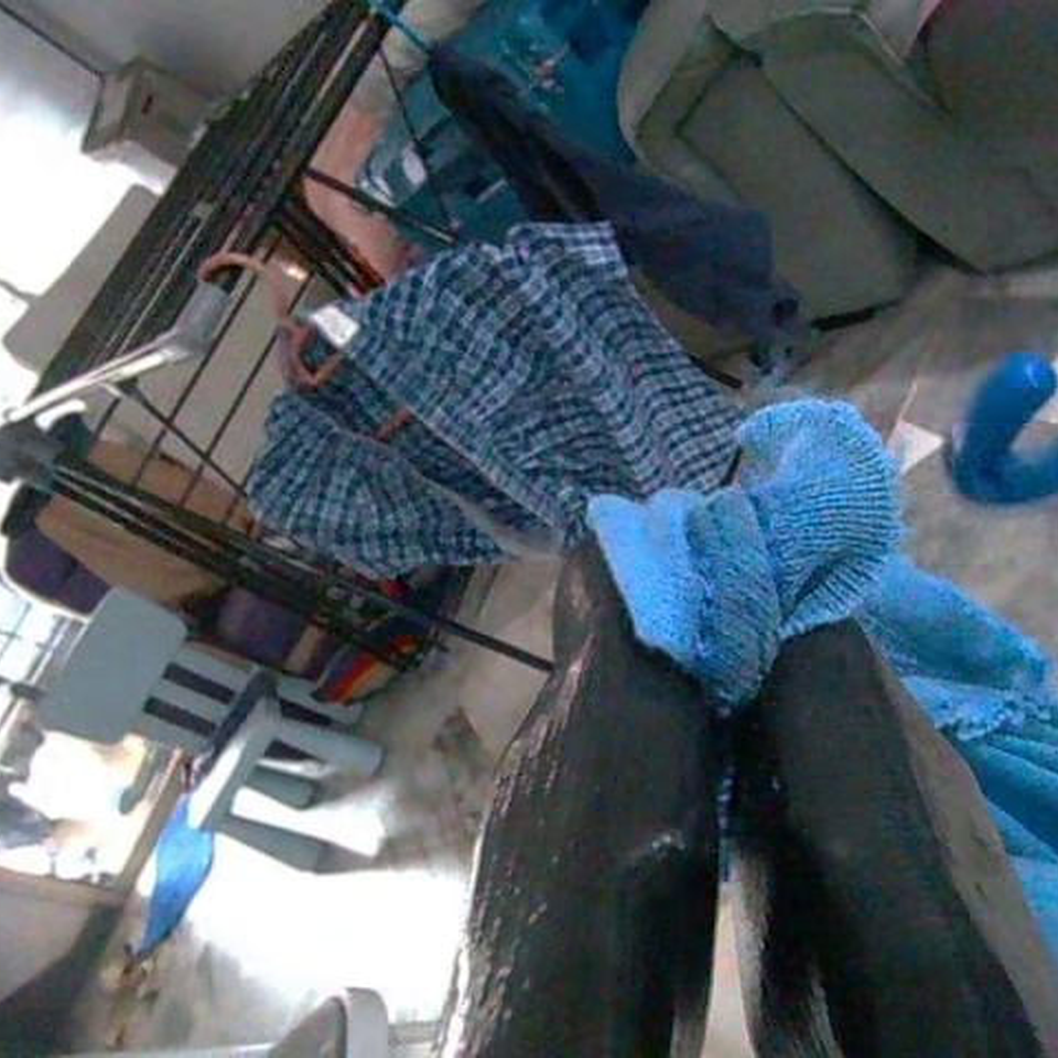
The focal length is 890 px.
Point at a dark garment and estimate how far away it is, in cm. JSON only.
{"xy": [706, 252], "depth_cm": 77.6}
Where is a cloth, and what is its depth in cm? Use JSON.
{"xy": [549, 395], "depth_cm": 74.3}
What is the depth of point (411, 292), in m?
0.703
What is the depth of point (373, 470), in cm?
79.5
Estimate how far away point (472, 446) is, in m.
0.740
